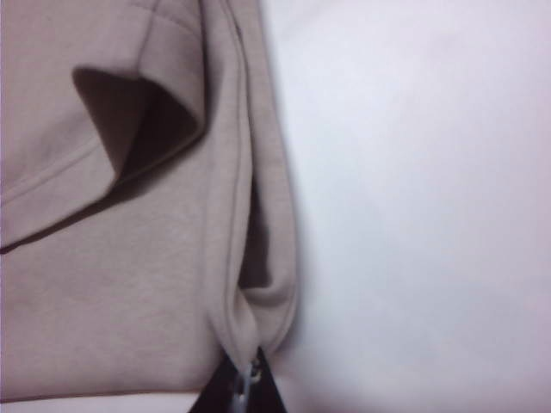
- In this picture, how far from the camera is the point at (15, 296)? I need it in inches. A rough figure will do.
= 7
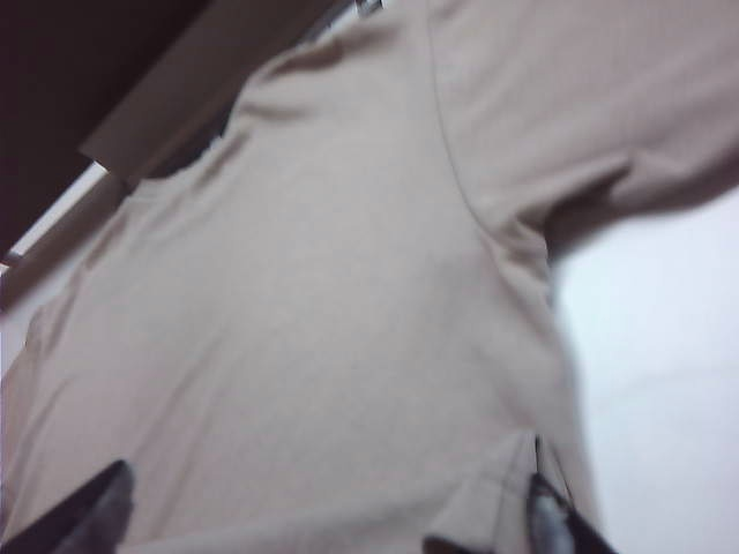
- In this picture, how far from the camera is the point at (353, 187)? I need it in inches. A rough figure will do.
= 12
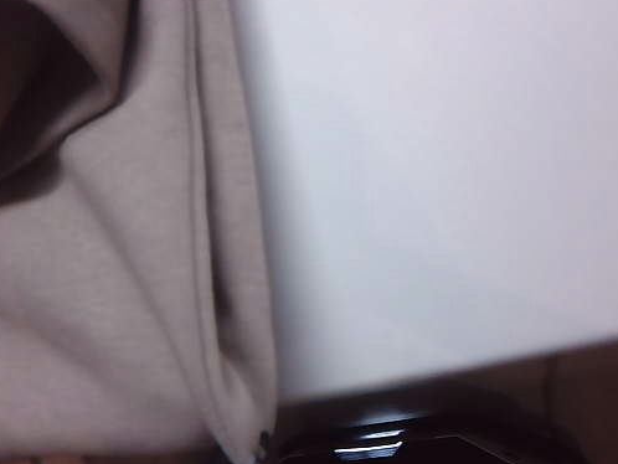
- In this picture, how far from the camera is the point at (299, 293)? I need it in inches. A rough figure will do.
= 5
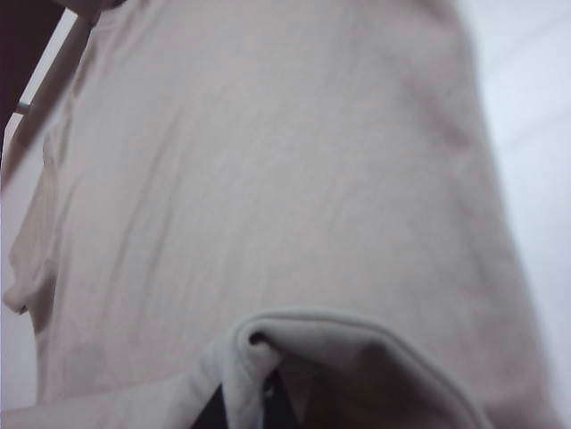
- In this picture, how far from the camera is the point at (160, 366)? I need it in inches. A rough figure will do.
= 11
